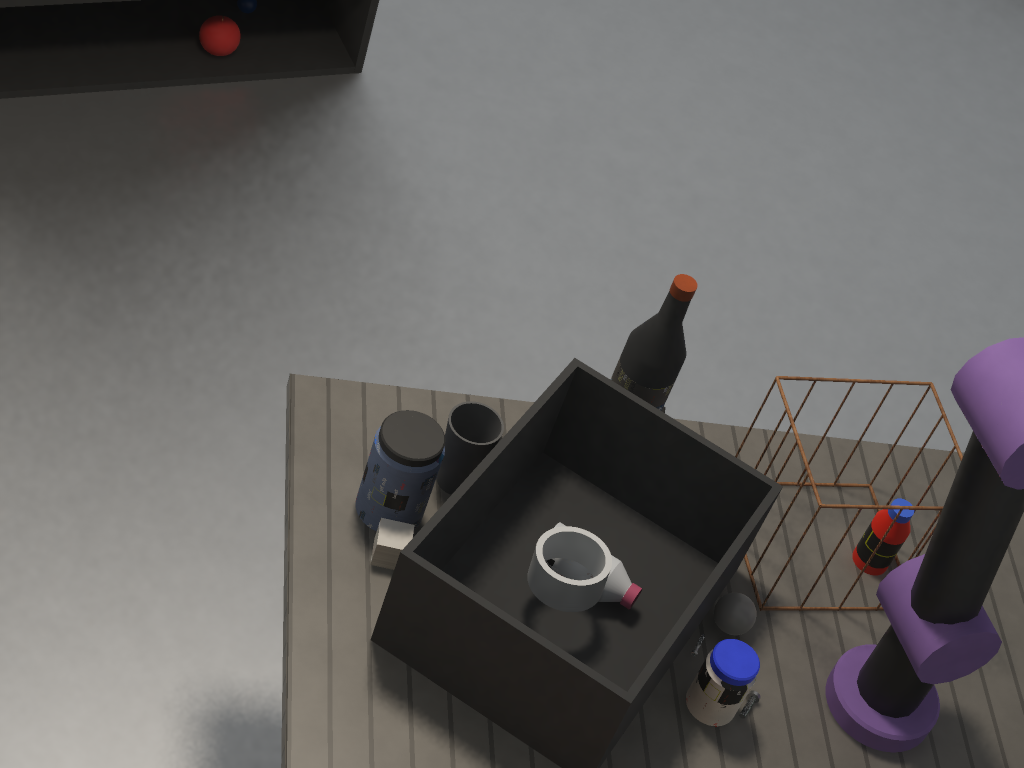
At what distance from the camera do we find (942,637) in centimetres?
217.3

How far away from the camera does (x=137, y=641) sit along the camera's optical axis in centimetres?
295.1

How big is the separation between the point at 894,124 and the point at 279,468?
1.805 m

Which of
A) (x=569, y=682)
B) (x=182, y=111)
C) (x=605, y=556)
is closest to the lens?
(x=569, y=682)

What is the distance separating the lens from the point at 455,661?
219.1 cm

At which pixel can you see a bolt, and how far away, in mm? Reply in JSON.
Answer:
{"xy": [750, 702], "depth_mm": 2314}

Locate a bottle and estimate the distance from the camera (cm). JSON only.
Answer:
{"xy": [889, 541], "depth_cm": 246.4}

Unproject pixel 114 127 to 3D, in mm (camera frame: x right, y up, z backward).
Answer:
(-757, 488, -3702)

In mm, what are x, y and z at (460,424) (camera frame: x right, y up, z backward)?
(-64, -50, -2407)

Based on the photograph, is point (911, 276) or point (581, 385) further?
point (911, 276)

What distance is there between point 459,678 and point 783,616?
460 millimetres

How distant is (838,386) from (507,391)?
2.203 feet

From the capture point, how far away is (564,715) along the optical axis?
7.032ft

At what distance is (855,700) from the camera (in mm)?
2325

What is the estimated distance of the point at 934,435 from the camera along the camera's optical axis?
3695 millimetres

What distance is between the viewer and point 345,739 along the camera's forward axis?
2.155 metres

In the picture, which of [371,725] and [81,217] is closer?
[371,725]

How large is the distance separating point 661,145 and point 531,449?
1.777m

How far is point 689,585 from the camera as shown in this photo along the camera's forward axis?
242.3 centimetres
